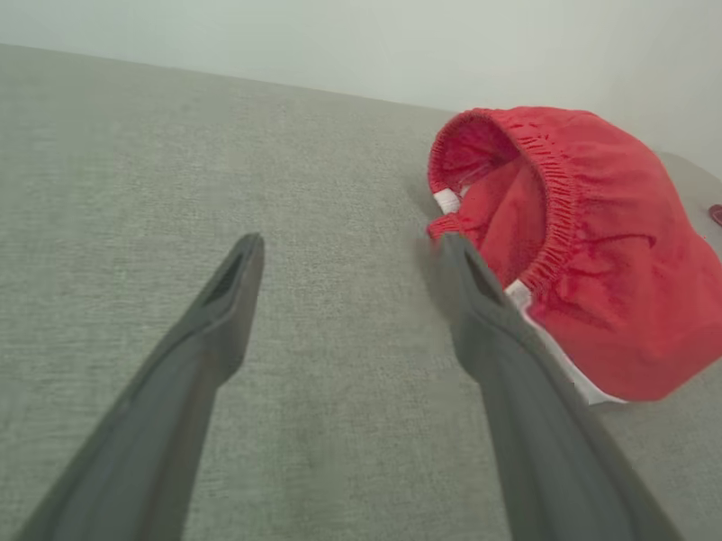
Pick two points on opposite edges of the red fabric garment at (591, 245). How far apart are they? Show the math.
Actual span: about 17.6 cm
Edges: (463, 113), (707, 364)
Span in the image = sqrt((707 - 463)^2 + (364 - 113)^2) = 350 px
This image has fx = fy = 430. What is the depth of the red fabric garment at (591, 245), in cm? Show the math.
Depth = focal length * actual span / span in the image = 430 * 17.6 / 350 = 21.6 cm
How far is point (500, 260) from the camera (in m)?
0.219
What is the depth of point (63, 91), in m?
0.291
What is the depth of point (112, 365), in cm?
16.0
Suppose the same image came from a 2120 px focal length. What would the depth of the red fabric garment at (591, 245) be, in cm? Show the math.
Depth = focal length * actual span / span in the image = 2120 * 17.6 / 350 = 106.6 cm
